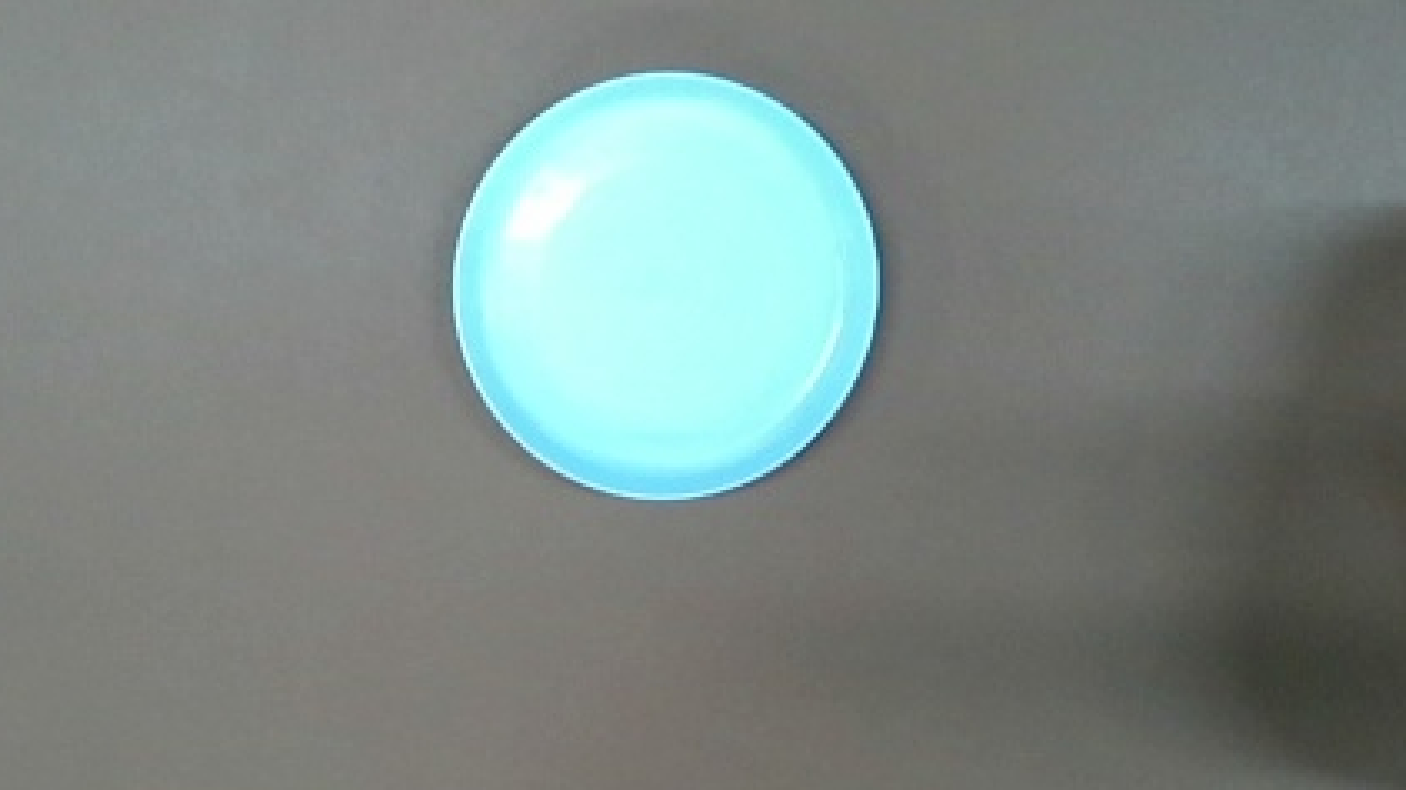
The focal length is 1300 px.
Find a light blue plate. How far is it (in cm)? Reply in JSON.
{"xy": [668, 271], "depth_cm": 57.5}
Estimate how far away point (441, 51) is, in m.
0.578
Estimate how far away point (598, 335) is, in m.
0.583
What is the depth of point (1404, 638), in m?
0.570
